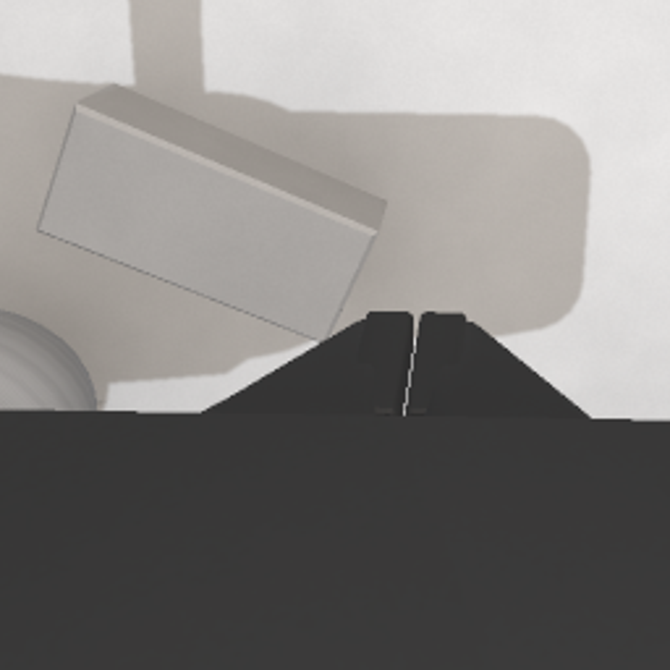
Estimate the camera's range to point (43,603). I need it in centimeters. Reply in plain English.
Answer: In camera coordinates, point (43,603) has a depth of 5.7 cm.
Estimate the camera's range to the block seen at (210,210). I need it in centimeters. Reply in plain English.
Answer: In camera coordinates, the block seen at (210,210) has a depth of 17.5 cm.
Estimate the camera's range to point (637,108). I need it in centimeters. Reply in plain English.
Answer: In camera coordinates, point (637,108) has a depth of 16.8 cm.
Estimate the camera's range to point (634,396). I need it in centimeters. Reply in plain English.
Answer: In camera coordinates, point (634,396) has a depth of 20.6 cm.
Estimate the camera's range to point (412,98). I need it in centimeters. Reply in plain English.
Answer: In camera coordinates, point (412,98) has a depth of 17.5 cm.
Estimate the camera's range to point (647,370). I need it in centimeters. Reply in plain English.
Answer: In camera coordinates, point (647,370) has a depth of 20.2 cm.
